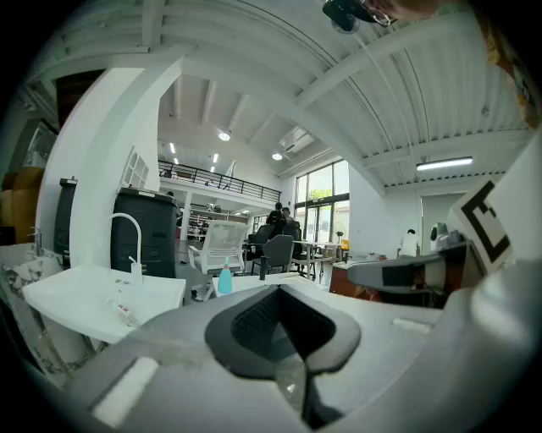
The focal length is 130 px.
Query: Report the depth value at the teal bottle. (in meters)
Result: 0.62
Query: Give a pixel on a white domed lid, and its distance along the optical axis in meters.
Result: no white domed lid in this image
